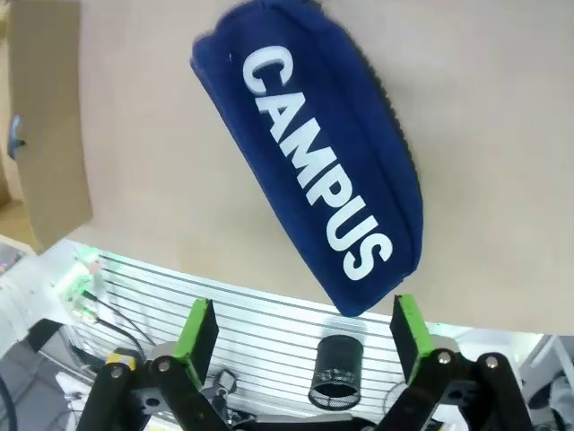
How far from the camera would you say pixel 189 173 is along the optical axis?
0.867ft

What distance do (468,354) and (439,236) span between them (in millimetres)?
289

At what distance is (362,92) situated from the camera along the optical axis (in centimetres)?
18.5

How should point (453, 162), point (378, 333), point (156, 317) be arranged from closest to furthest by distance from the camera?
1. point (453, 162)
2. point (378, 333)
3. point (156, 317)

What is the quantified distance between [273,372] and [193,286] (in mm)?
227

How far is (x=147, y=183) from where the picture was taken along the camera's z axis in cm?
27.8

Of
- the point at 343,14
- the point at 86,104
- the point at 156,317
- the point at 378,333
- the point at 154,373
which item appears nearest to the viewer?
the point at 154,373

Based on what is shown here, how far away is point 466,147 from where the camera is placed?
0.688 ft

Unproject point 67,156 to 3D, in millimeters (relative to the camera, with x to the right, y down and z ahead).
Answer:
(-212, -63, 257)

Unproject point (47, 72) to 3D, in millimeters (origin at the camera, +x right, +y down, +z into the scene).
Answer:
(-209, -130, 203)

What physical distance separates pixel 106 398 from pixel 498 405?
116mm

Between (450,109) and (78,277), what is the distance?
0.631m

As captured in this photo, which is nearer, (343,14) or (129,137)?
(343,14)

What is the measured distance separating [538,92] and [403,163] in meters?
0.131

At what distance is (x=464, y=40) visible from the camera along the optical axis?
0.581 feet

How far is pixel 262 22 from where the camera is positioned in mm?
147

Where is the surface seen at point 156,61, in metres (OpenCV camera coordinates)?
(-0.107, -0.130, 0.226)

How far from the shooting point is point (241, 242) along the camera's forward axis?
0.284 metres

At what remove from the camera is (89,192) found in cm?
29.8

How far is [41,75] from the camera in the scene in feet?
0.651

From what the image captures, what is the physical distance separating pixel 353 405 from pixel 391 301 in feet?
0.832

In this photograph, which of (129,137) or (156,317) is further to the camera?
(156,317)

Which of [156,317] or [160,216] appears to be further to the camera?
[156,317]
